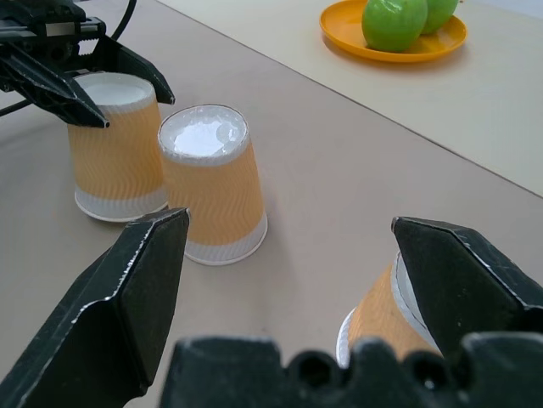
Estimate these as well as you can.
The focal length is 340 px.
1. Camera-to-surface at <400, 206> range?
27.1 cm
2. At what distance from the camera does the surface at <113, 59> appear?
25.7 cm
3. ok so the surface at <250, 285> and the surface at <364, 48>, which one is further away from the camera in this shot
The surface at <364, 48>
